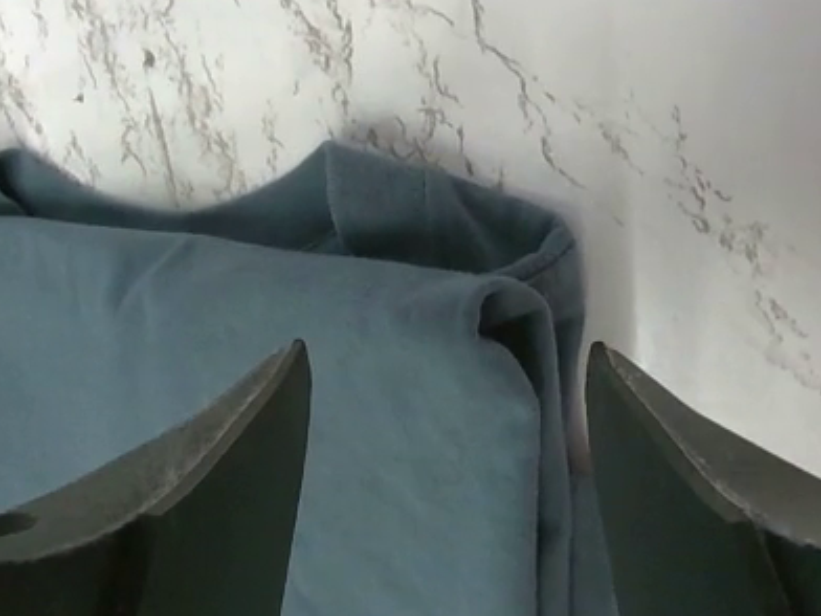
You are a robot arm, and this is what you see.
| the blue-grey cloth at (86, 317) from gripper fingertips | 5.9 in. |
